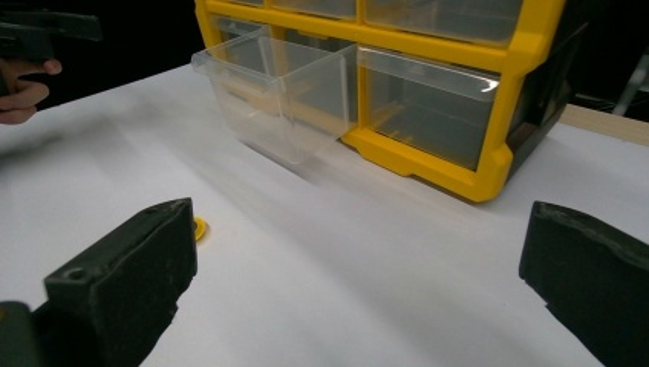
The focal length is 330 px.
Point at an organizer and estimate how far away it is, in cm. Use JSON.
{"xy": [426, 80], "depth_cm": 23.8}
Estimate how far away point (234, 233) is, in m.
0.269
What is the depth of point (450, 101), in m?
0.246
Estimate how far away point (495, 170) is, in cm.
23.6
